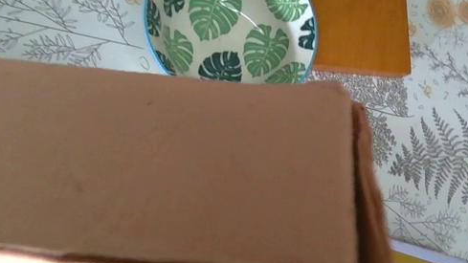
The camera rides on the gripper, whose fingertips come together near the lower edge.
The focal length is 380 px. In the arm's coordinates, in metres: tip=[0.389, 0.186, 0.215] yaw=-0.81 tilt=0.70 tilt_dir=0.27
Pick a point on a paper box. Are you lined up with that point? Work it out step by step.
Paper box: pixel (237, 183)
Spot straight below the gripper: (171, 205)
Offset right in the image ~ -0.021 m, after correcting for the viewing angle (in raw pixels, the point is right of the landing spot)
Offset up in the image ~ 0.019 m
Image right, in the arm's axes = (cos(yaw), sin(yaw)) = (cos(-0.81), sin(-0.81)) = (0.689, -0.724)
Image up, in the arm's axes = (-sin(yaw), cos(yaw)) = (0.724, 0.689)
Move = offset right * image right + offset up * image up = -0.021 * (0.689, -0.724) + 0.019 * (0.724, 0.689) = (-0.001, 0.028) m
Target = tip + move = (0.389, 0.186) + (-0.001, 0.028) = (0.388, 0.214) m
Distance to move = sqrt((-0.001)**2 + 0.028**2) = 0.028 m
Lined up (within 0.02 m)? 0.028 >= 0.02, so no
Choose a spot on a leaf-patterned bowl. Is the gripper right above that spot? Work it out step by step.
Leaf-patterned bowl: pixel (229, 15)
Spot straight below the gripper: (171, 205)
Offset right in the image ~ 0.040 m
Offset up in the image ~ 0.147 m
Image right, in the arm's axes = (cos(yaw), sin(yaw)) = (cos(-0.81), sin(-0.81)) = (0.689, -0.724)
Image up, in the arm's axes = (-sin(yaw), cos(yaw)) = (0.724, 0.689)
Move = offset right * image right + offset up * image up = 0.040 * (0.689, -0.724) + 0.147 * (0.724, 0.689) = (0.134, 0.072) m
Target = tip + move = (0.389, 0.186) + (0.134, 0.072) = (0.523, 0.258) m
Distance to move = sqrt(0.134**2 + 0.072**2) = 0.152 m
Lined up (within 0.02 m)? 0.152 >= 0.02, so no
